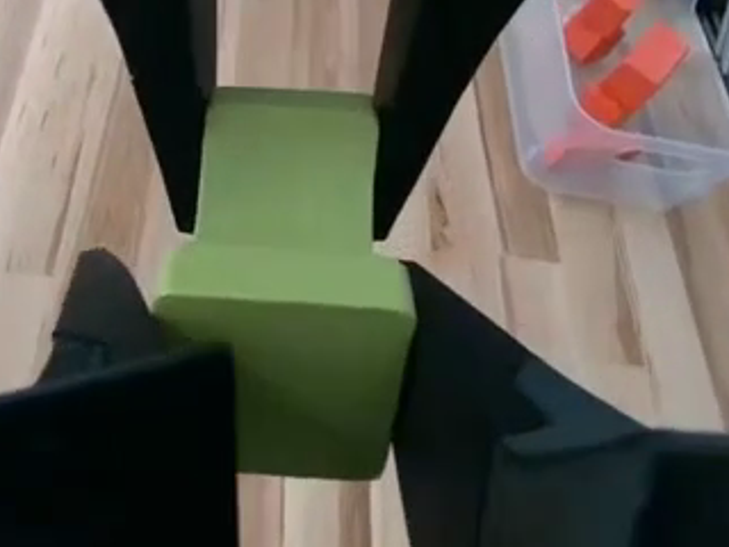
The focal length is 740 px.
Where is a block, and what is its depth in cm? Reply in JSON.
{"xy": [283, 295], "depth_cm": 8.3}
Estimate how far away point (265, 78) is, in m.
0.509
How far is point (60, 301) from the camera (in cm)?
39.5
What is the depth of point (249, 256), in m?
0.088
